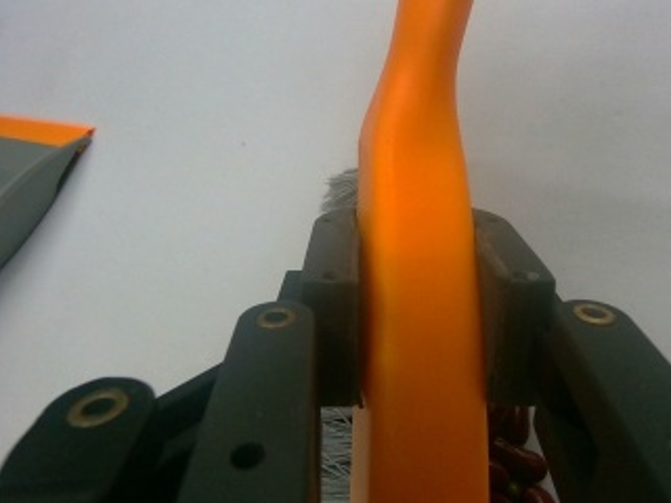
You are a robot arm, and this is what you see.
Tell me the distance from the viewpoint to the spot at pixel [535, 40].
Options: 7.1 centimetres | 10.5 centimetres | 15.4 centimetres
15.4 centimetres

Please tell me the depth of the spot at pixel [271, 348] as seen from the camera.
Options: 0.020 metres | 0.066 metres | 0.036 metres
0.066 metres

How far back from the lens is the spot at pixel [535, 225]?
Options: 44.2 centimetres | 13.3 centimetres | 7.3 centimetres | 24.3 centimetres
13.3 centimetres

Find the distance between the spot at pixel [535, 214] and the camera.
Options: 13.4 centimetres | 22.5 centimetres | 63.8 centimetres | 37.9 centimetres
13.4 centimetres

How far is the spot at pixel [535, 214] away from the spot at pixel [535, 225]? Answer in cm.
0.3 centimetres.

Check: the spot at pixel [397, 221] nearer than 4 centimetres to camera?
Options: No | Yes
No

